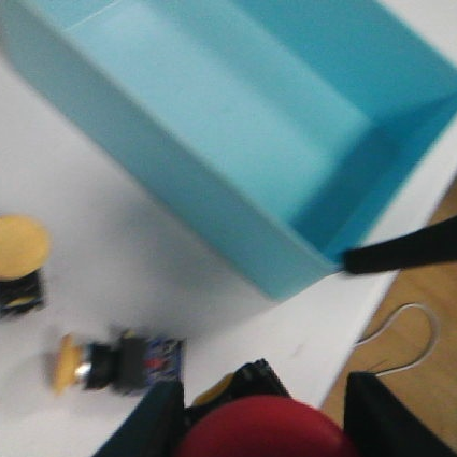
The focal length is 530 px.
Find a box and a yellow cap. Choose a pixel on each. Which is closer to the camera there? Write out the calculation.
Box: pixel (275, 120), depth ~ 47.3 cm
Yellow cap: pixel (13, 244), depth ~ 28.9 cm
Compare the depths: 28.9 < 47.3
Closer to the camera: yellow cap
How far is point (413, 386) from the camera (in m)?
1.103
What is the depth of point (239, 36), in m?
0.492
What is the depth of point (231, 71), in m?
0.476
